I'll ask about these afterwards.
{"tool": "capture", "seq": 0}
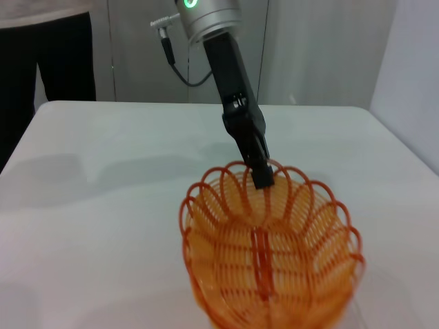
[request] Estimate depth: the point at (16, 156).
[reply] Around 22.4 inches.
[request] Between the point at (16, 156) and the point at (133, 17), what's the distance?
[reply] Around 44.2 inches.
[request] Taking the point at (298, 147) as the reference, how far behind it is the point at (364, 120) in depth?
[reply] Around 4.9 inches.
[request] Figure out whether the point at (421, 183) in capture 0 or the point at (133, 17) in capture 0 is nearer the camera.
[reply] The point at (421, 183) in capture 0.
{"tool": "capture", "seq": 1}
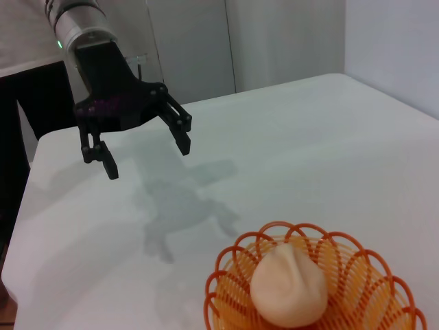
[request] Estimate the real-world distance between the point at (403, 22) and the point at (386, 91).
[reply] Around 5.1 inches.
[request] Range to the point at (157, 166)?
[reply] Around 23.8 inches.
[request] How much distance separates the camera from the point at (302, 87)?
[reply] Around 32.7 inches.
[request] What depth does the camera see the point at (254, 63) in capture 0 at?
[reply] Around 67.9 inches.
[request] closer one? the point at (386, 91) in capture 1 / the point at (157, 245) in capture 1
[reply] The point at (157, 245) in capture 1.
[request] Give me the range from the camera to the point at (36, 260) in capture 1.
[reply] Around 17.5 inches.
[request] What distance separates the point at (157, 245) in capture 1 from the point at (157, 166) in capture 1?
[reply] Around 7.1 inches.
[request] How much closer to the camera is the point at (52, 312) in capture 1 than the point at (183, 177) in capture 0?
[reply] 7.2 inches.
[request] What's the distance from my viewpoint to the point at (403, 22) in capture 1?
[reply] Around 26.8 inches.
